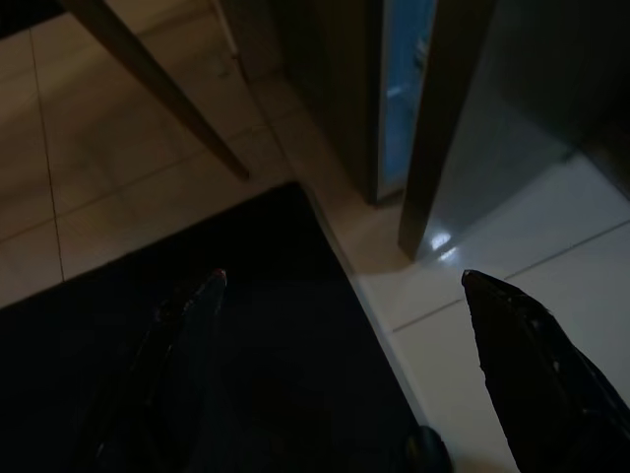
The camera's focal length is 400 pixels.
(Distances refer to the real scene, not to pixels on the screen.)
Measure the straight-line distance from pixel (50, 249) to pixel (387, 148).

Straight line: 752 millimeters.

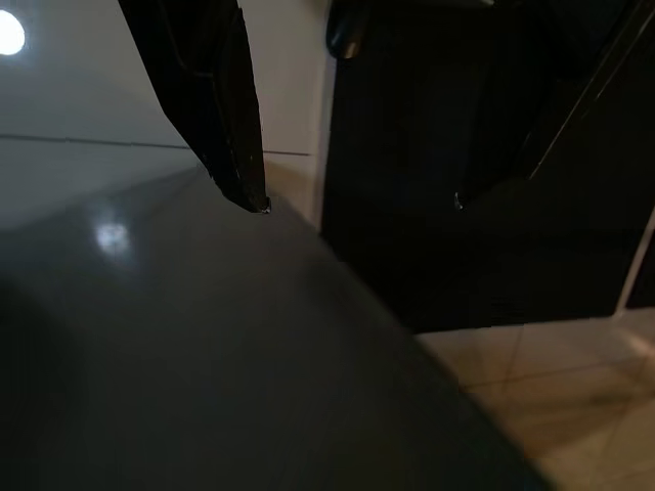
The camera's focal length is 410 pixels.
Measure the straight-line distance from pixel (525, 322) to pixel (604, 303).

Straight line: 252 millimeters.

